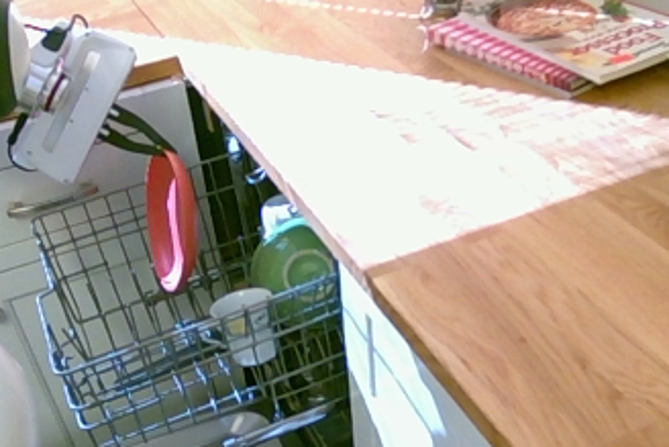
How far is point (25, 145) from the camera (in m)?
1.009
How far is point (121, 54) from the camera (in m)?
1.012
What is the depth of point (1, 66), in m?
0.963
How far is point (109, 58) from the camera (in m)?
1.011
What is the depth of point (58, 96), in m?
1.007
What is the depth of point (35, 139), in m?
1.010
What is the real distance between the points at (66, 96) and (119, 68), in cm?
7.6
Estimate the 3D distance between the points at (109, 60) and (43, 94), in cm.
9.3
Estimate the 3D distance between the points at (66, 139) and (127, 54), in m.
0.134
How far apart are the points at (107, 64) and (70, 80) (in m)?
0.051
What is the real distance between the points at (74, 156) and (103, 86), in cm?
9.5
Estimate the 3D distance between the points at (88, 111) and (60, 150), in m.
0.061
